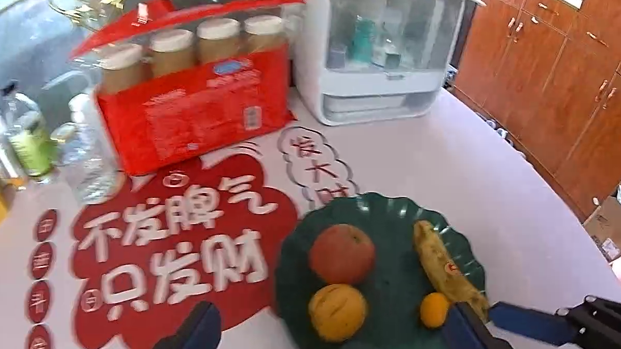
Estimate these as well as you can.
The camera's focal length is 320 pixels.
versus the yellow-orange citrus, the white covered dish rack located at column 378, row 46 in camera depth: farther
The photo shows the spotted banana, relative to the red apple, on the right.
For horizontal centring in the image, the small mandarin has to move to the left.
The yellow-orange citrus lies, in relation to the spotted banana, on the left side of it in the image.
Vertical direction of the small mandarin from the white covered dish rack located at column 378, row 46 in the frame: down
